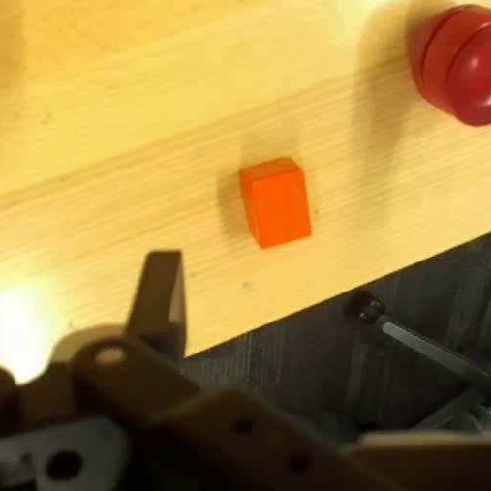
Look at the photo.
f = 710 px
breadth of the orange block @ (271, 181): 0.031 m.
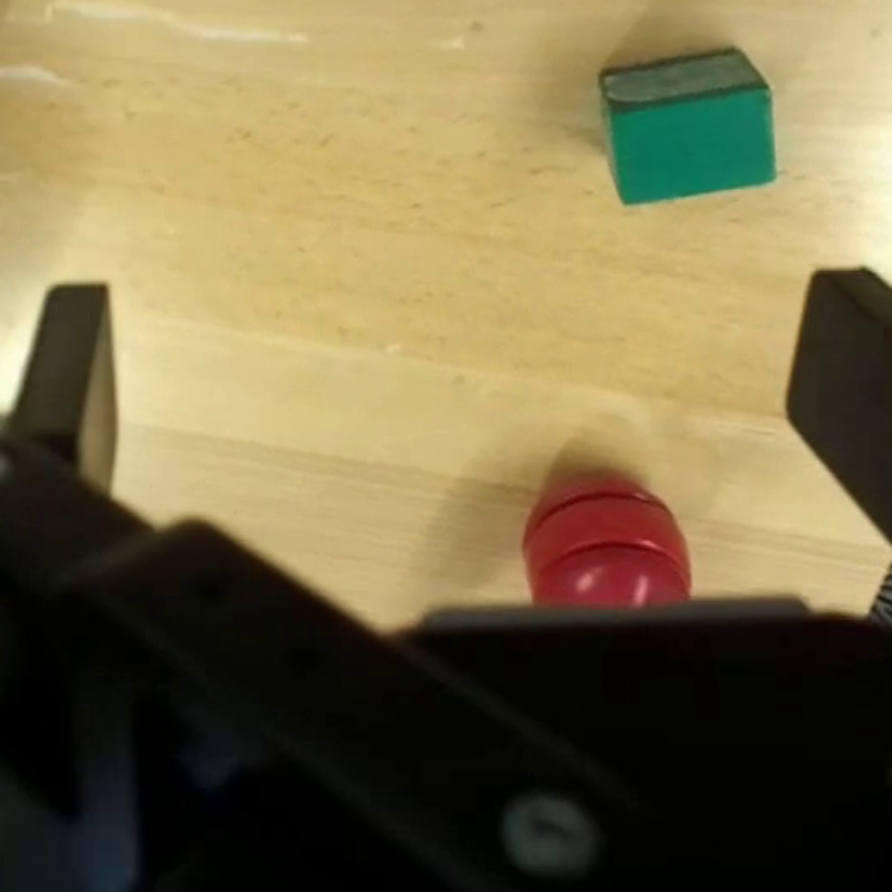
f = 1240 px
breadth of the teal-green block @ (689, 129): 0.042 m.
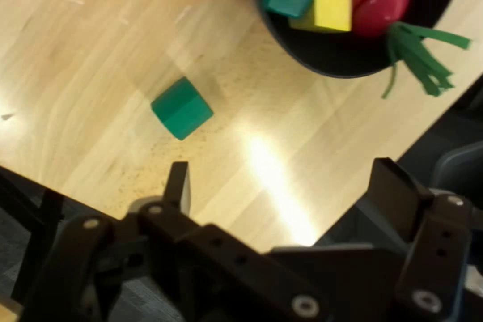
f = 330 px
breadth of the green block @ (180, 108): 0.039 m.
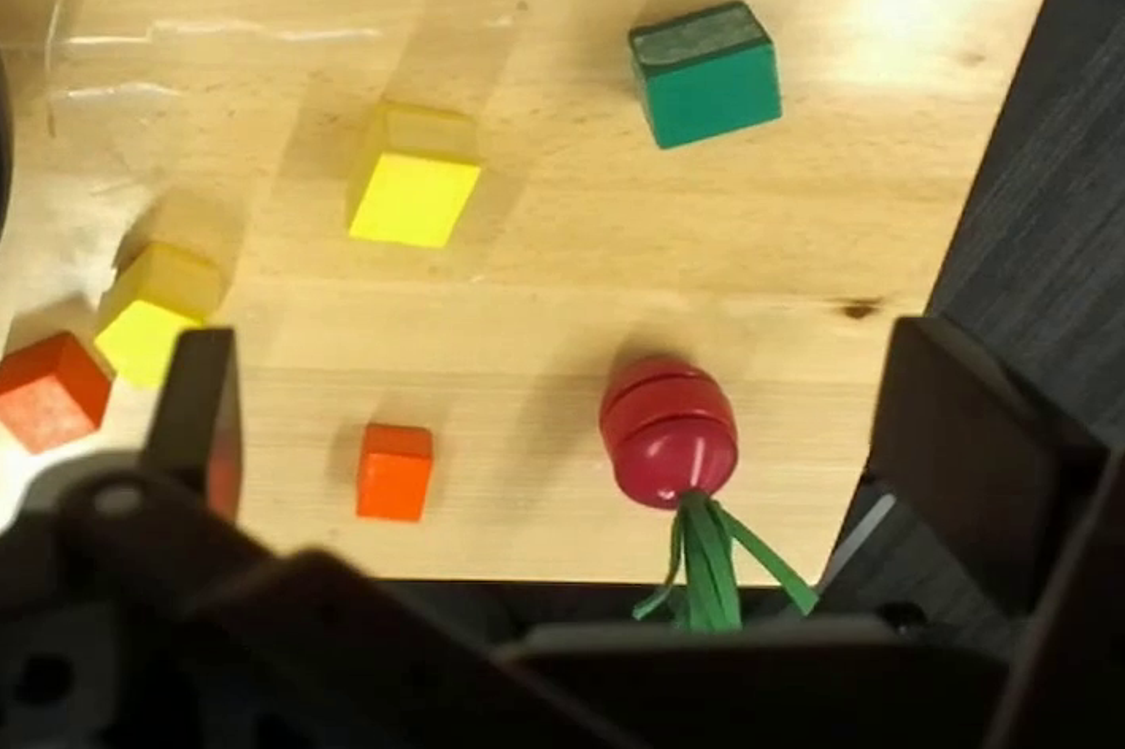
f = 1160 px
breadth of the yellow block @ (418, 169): 0.040 m.
